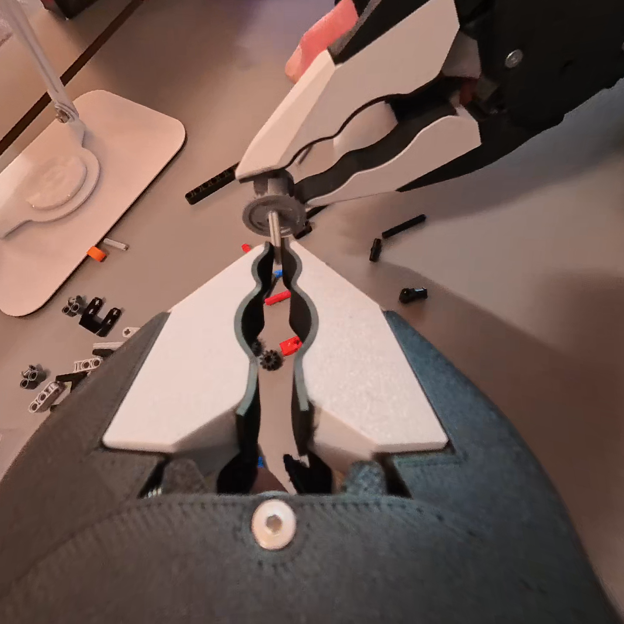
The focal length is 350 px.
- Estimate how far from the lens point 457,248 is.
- 23.9 centimeters.
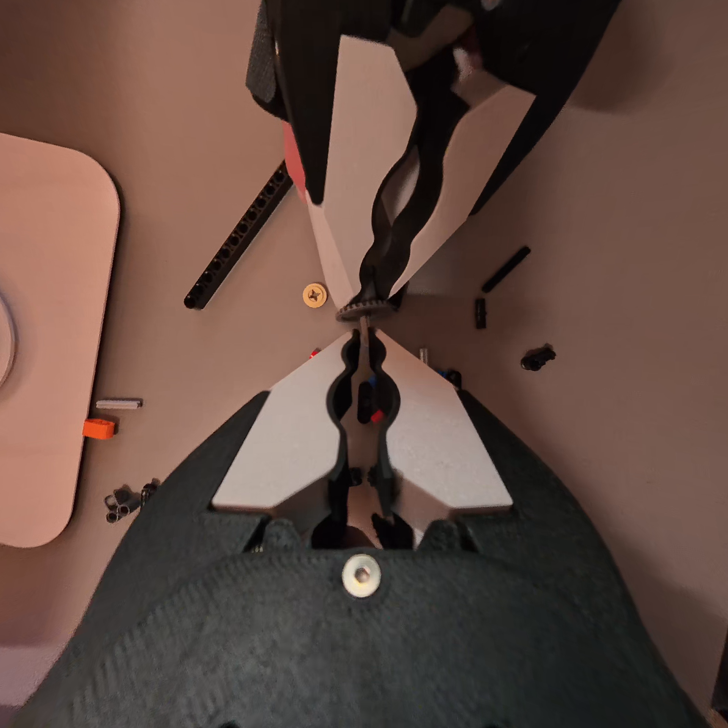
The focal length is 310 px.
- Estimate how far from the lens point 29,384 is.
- 17.1 centimeters.
